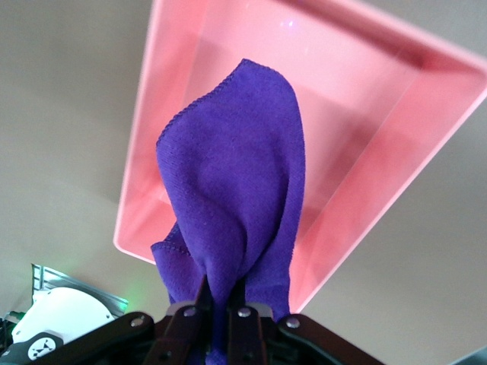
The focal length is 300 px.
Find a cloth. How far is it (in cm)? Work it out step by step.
Position in the image: (230, 151)
Edge pixels: (174, 208), (300, 214)
Span in the image = sqrt((300 - 174)^2 + (214 - 208)^2) = 126 px
Physical span ≈ 6.6 cm
Distance from the camera = focal length * physical span / span in the image = 300 * 6.6 / 126 = 15.7 cm
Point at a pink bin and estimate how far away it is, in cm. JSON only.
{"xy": [384, 90], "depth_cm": 30.5}
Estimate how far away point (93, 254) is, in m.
0.53
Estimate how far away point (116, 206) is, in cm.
45.5
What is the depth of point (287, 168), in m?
0.15
